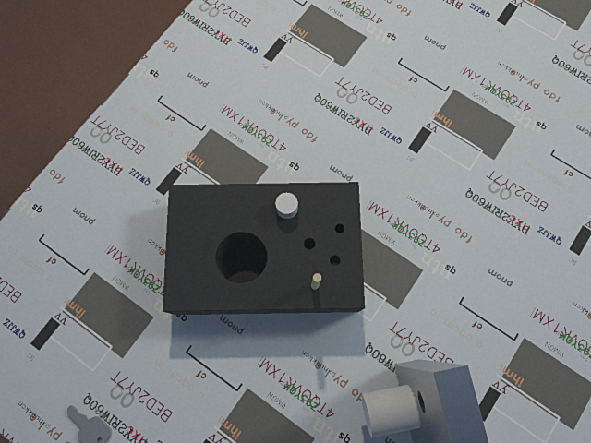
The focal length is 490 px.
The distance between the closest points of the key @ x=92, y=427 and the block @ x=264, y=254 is 9.9 centimeters.
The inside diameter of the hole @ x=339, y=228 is 0.8 centimeters.
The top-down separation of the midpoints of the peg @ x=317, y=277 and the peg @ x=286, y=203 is 6.5 centimeters.
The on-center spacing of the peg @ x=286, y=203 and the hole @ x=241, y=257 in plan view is 5.3 centimeters.
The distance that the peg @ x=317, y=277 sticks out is 4.7 centimeters.
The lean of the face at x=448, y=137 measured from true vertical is 90°.
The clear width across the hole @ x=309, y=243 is 0.9 centimeters.
